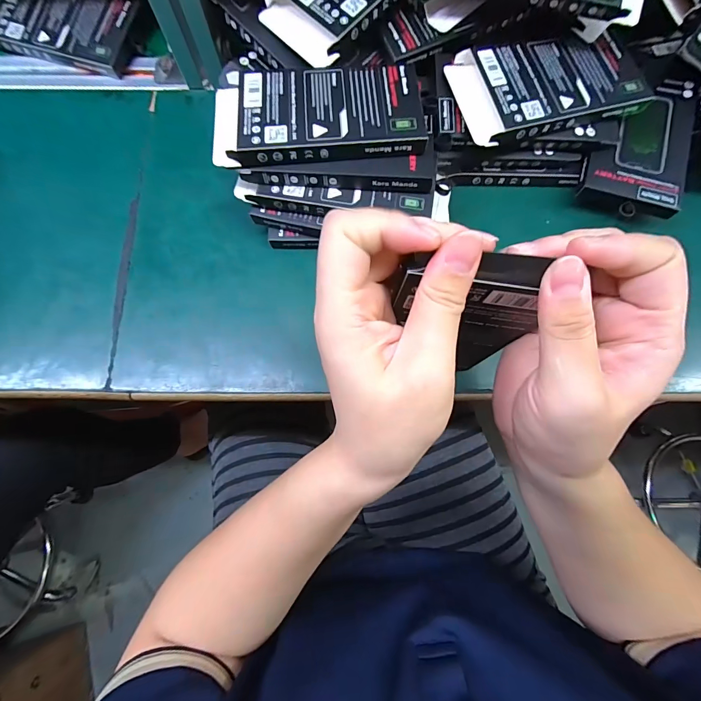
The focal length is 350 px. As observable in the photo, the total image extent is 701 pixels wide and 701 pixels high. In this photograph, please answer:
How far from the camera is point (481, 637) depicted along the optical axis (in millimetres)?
216

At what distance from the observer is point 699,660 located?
219 millimetres

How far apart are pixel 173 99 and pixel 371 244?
340 millimetres

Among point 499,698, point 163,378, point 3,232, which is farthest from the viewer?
point 3,232

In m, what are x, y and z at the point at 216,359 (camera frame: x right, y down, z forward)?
(-0.107, 0.007, 0.279)

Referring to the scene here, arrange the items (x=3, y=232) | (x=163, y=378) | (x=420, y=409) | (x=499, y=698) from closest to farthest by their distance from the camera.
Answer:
(x=420, y=409) < (x=499, y=698) < (x=163, y=378) < (x=3, y=232)

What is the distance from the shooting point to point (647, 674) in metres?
0.216

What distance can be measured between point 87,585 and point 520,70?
1.209 m

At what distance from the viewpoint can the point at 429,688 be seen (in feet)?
0.628

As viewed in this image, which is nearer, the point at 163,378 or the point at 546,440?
the point at 546,440

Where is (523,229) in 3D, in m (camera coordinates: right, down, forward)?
(0.155, -0.109, 0.314)

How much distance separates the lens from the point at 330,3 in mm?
267

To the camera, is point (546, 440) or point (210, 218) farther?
point (210, 218)

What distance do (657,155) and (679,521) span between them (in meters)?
0.985

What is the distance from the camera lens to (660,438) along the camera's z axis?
2.915ft

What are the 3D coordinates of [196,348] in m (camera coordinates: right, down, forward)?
(-0.123, -0.002, 0.281)

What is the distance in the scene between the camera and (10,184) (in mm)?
315

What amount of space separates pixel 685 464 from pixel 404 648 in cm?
98.2

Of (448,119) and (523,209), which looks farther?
(523,209)

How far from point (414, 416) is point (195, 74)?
387mm

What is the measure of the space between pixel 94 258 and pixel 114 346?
3.17 inches

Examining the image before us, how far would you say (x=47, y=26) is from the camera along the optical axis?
33.7 centimetres

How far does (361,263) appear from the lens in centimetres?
13.9
